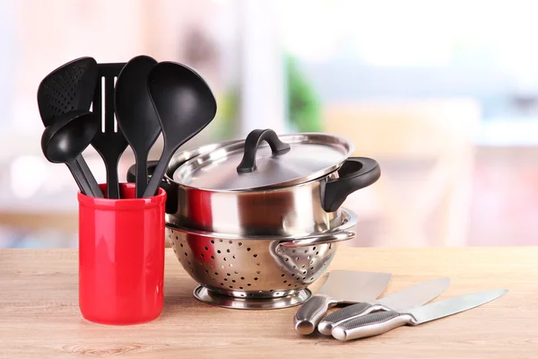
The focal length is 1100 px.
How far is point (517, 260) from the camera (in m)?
1.759
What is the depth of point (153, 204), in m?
1.413
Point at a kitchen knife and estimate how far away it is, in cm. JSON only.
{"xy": [412, 316], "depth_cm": 144.2}
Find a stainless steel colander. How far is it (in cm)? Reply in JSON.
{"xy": [256, 259], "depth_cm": 144.1}
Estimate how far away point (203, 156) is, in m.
1.581
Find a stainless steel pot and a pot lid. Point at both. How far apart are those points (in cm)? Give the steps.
Stainless steel pot: at (267, 184), depth: about 141.5 cm
Pot lid: at (264, 161), depth: about 149.4 cm
Offset in the image plane: about 3.0 cm
Depth offset = 149.4 - 141.5 = 7.9 cm
Total distance = sqrt(offset in the image plane^2 + depth offset^2) = sqrt(3.0^2 + 7.9^2) = 8.5 cm
